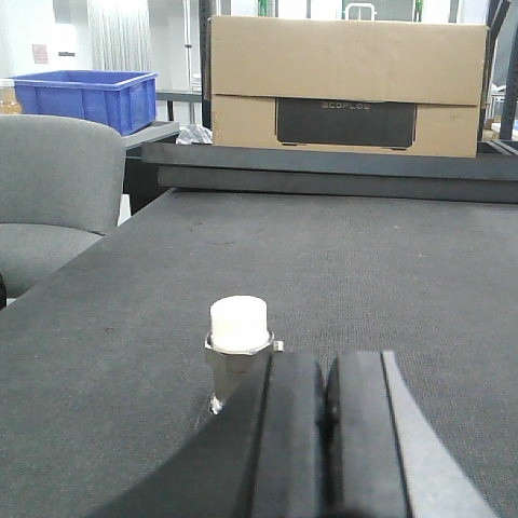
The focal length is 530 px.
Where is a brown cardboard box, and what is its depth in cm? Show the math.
Location: (341, 85)
Endpoints: (212, 79), (480, 91)
Size in the image = sqrt((480 - 212)**2 + (91 - 79)**2) = 268 px
Physical size ~ 44.5 cm
Distance = focal length * physical size / size in the image = 530 * 44.5 / 268 = 88.0 cm
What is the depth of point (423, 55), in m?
0.869
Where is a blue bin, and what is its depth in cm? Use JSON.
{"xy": [118, 99], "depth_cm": 145.0}
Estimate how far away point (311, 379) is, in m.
0.092
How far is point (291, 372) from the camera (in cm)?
9.4
